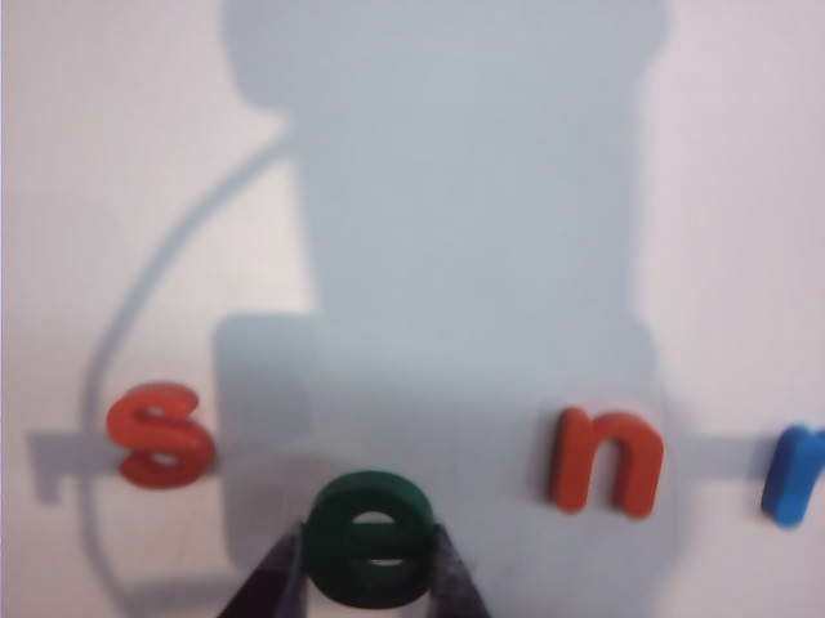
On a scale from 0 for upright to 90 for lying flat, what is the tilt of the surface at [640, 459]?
85 degrees
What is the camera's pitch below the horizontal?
76 degrees
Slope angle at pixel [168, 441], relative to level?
1 degree
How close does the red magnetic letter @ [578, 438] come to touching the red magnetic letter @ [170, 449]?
7 centimeters
